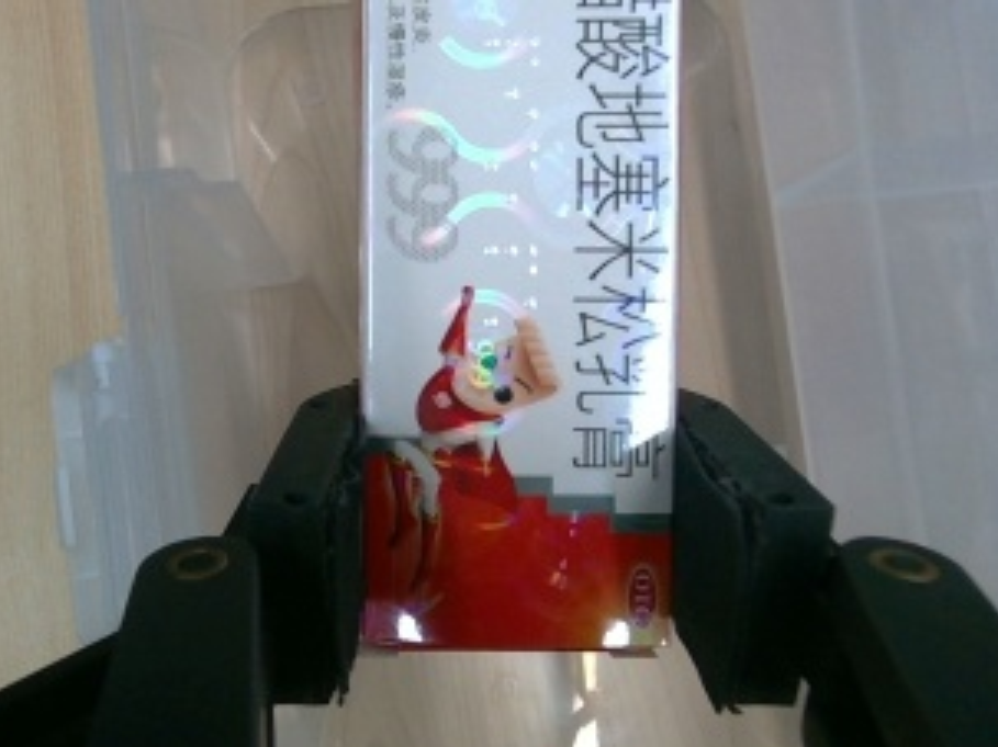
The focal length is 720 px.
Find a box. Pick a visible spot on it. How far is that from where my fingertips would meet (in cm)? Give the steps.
Where the fingertips would meet: pixel (503, 436), depth ≈ 11.2 cm
Box: pixel (522, 120), depth ≈ 9.0 cm
Ahead = object depth - fingertip depth = 9.0 - 11.2 = -2.2 cm
Right of the fingertips ≈ 0.1 cm
Down from the fingertips ≈ -4.1 cm
Total distance = sqrt(ahead^2 + right^2 + down^2) = sqrt((-2.2)^2 + 0.1^2 + (-4.1)^2) = 4.7 cm
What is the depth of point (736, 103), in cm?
24.9
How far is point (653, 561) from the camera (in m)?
0.09
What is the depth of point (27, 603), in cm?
22.6
